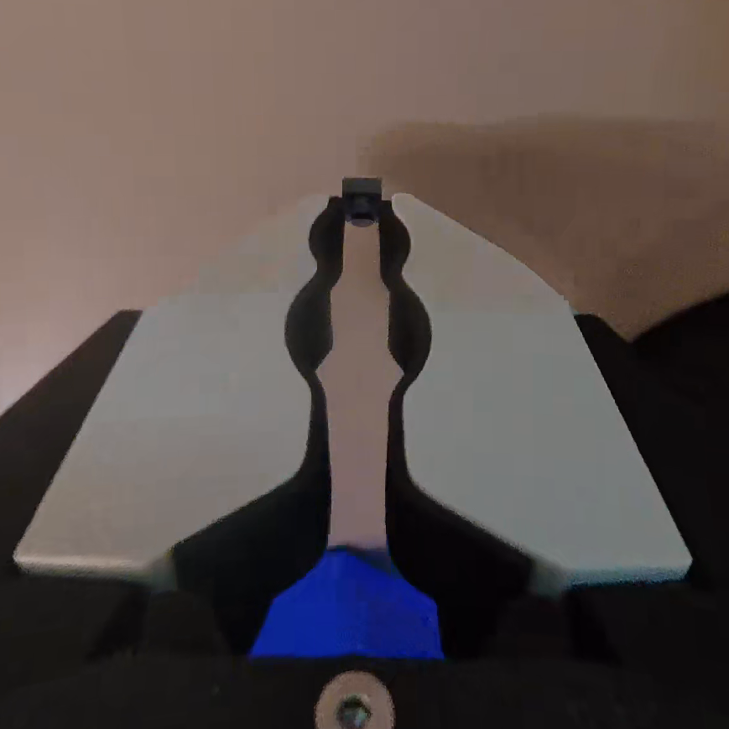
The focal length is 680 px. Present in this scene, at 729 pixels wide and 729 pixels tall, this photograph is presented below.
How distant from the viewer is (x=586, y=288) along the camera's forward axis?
19.1 centimetres

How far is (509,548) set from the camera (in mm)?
69

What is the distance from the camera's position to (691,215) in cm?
16.7

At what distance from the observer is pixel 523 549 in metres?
0.069

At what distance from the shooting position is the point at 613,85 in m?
0.136

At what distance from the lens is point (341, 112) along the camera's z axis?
144 millimetres

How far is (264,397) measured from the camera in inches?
3.26

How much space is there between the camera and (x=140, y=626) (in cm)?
6.5

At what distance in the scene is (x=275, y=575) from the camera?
77 mm

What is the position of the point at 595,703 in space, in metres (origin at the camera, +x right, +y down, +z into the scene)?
(0.017, 0.024, 0.055)
